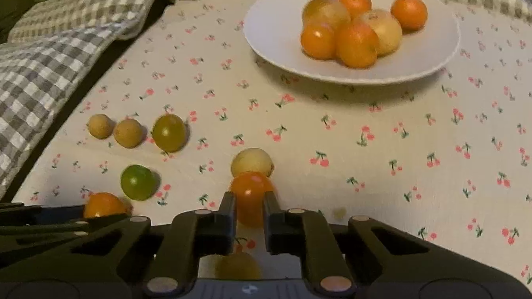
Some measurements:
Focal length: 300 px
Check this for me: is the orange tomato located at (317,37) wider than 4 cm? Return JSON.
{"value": false}

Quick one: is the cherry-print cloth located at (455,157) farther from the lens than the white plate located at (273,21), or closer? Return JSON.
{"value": "closer"}

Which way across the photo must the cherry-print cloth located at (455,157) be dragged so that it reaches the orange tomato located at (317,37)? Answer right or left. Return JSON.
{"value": "left"}

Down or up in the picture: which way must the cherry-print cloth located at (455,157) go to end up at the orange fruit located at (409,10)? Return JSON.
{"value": "up"}

